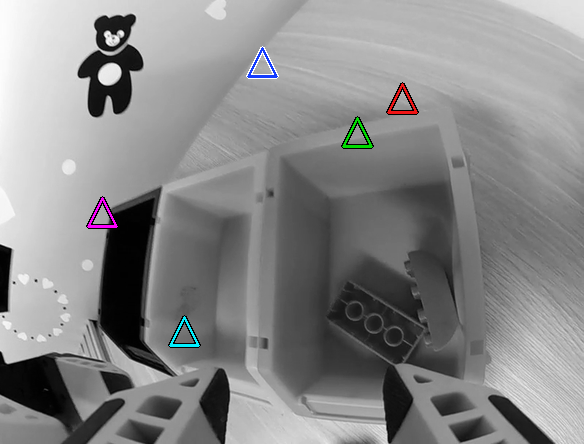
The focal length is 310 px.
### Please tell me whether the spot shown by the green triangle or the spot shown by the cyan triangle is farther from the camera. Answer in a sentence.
The spot shown by the cyan triangle is further.

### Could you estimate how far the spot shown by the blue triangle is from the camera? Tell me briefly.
36.5cm.

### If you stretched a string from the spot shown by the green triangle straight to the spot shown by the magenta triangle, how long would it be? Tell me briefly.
Looks like 41.2cm.

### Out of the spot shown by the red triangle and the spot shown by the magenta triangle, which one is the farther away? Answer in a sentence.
The spot shown by the magenta triangle lies farther out.

